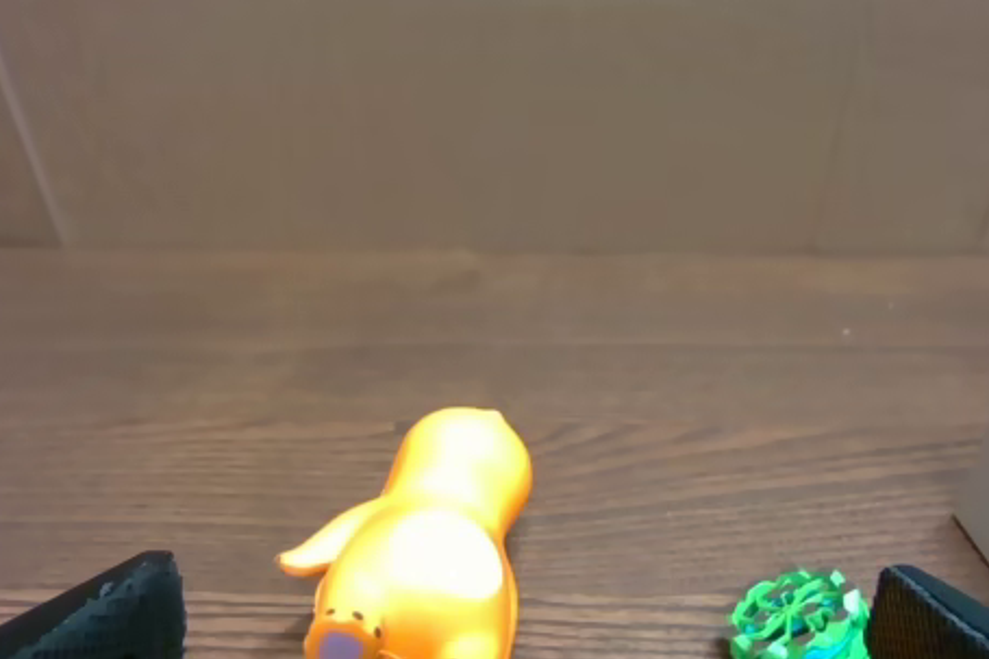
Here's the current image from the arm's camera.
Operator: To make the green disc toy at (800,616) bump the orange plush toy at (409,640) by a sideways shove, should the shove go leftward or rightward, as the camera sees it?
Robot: leftward
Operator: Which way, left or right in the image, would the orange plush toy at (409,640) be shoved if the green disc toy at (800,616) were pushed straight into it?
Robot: left
